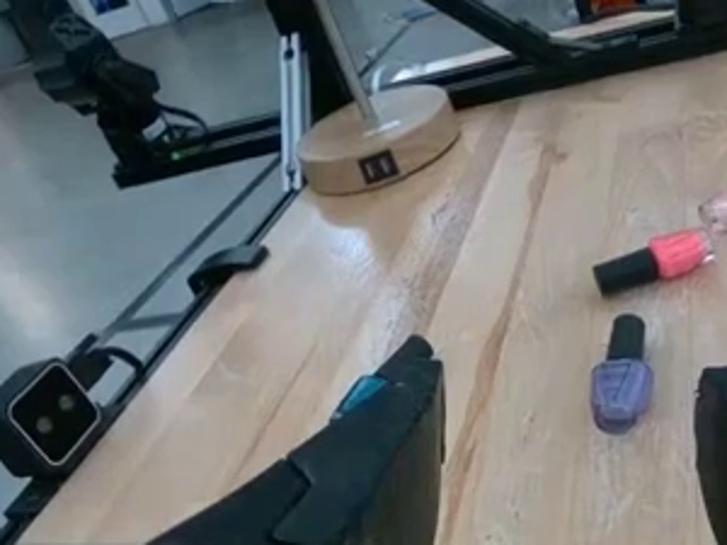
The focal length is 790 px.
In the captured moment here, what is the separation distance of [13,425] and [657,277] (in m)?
0.334

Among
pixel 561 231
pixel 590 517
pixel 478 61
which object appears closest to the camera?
pixel 590 517

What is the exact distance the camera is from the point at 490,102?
2.340 ft

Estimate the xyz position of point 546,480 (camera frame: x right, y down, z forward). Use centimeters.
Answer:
(7.3, 8.3, 30.4)

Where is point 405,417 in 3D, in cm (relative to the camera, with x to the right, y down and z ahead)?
(0.5, 1.6, 8.5)

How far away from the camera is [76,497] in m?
0.426

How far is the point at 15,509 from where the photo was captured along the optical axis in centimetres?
43.8

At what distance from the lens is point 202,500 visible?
383 millimetres

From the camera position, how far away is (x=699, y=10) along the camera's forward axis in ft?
2.033

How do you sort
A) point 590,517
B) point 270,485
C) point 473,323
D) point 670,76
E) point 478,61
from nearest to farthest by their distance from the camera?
point 270,485
point 590,517
point 473,323
point 670,76
point 478,61

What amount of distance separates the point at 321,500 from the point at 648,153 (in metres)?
0.494

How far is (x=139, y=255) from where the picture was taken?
3.205 m

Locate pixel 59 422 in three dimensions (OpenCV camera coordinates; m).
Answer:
(-0.158, 0.079, 0.444)

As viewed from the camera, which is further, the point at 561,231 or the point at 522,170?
the point at 522,170

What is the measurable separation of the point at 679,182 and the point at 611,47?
241 millimetres

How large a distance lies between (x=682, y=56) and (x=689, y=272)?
0.332 m

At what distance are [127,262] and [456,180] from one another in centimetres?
275.7

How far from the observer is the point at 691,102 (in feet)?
1.823

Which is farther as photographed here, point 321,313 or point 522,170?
point 522,170

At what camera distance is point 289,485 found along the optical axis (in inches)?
2.78

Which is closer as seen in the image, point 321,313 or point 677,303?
point 677,303

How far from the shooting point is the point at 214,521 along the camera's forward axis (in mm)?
66

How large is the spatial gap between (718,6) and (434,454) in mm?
641
